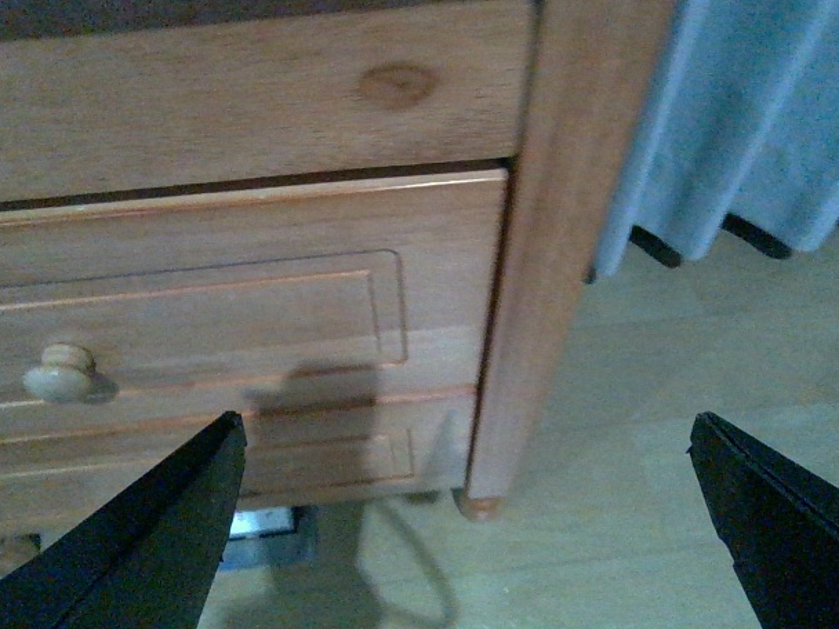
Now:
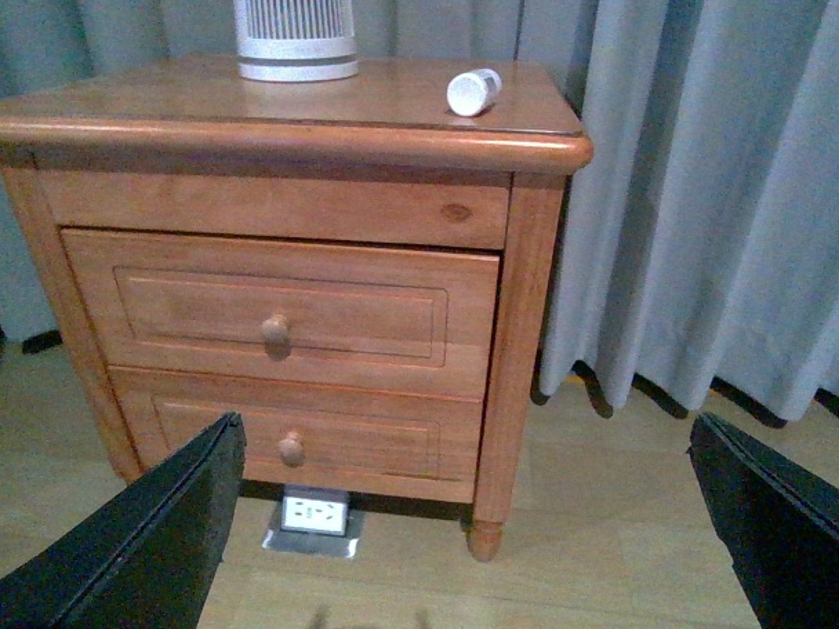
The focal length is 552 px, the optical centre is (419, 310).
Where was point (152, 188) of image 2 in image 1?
out of view
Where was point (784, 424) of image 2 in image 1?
[795, 254]
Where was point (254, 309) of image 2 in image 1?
[3, 345]
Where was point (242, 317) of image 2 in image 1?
out of view
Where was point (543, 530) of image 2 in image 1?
[544, 459]
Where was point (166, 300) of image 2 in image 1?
out of view
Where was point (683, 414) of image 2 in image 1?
[679, 262]
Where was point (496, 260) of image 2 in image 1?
[499, 177]
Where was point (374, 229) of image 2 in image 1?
[197, 155]
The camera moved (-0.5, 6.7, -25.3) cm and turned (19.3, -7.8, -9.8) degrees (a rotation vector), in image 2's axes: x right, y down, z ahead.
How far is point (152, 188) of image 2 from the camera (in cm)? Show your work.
Same point in image 1: out of view, so can't triangulate
Depth ≈ 44.7 cm
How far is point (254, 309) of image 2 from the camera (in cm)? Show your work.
Same point in image 1: (3, 345)
Lens distortion: small
Without the rotation = (3, 345) rotated by (-19.3, 7.8, 9.8) degrees = (76, 464)
Parallax in x = 76 − 254 = -178 px
Pixels from centre = 76 − 419 = -343 px
Depth = (focal length × move right − pixels from centre × move ahead) ÷ parallax = (552 × (-0.5) − (-343) × (-25.3)) ÷ (-178) = (-276 − 8677.9) ÷ (-178) = -8953.9 ÷ (-178) = 50.3 cm
